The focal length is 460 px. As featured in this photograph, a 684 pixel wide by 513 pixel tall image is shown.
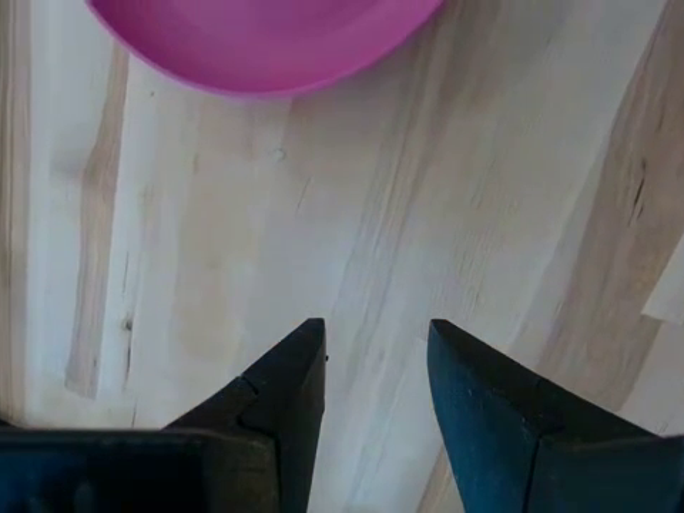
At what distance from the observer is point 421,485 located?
0.843ft

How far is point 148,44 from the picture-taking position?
20.2 cm

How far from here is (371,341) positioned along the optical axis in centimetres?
24.0

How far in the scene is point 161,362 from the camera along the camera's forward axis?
0.278m

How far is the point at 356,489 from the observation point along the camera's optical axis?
0.268 m

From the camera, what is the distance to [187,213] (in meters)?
0.246

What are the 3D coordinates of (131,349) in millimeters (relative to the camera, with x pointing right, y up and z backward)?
(-129, -57, -281)

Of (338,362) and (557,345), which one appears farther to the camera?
(338,362)

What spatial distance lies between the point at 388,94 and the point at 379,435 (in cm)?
17.8

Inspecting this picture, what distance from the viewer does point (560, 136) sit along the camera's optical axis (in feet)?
0.634

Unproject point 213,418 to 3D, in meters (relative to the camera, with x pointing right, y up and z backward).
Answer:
(-0.017, -0.021, -0.060)

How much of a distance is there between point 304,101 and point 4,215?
0.202m

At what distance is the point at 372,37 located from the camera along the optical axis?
18.3cm

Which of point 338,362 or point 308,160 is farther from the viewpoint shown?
point 338,362

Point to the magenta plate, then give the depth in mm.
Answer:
[267, 34], 203 mm

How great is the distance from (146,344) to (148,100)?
14.1 cm
